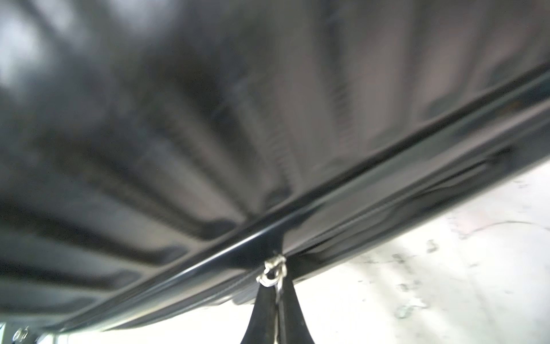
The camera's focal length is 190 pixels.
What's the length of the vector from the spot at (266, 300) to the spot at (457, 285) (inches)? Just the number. 6.1
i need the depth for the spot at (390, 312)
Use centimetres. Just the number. 14.5
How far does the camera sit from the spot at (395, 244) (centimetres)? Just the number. 16.5
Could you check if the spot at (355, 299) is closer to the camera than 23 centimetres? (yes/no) Yes.
